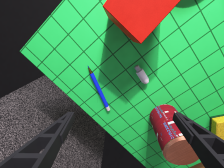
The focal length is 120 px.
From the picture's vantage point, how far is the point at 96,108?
0.31 meters

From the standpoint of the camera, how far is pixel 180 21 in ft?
0.74

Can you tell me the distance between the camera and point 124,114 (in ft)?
1.04

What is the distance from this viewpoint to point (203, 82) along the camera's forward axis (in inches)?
10.72

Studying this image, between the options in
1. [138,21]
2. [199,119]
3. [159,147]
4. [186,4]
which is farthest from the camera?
[159,147]

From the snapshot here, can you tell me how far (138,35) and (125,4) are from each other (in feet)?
0.14

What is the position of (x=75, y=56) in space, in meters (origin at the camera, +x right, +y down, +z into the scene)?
(-0.083, -0.063, 0.263)

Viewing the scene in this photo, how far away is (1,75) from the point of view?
1.07 m

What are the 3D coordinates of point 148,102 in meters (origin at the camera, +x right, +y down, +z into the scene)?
(0.094, 0.047, 0.299)

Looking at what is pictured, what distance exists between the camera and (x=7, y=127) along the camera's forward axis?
0.45m

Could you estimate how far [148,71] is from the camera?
0.27 meters

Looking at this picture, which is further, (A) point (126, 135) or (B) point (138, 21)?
(A) point (126, 135)

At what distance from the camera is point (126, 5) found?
0.14 metres

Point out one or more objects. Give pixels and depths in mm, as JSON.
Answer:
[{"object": "box", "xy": [141, 9], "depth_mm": 146}, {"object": "plug", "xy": [141, 74], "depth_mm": 254}, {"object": "pen", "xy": [98, 89], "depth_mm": 281}, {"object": "can", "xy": [171, 136], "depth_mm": 210}]

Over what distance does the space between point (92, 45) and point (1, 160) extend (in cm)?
47.1

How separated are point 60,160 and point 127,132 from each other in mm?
385

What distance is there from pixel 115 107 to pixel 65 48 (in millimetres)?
188
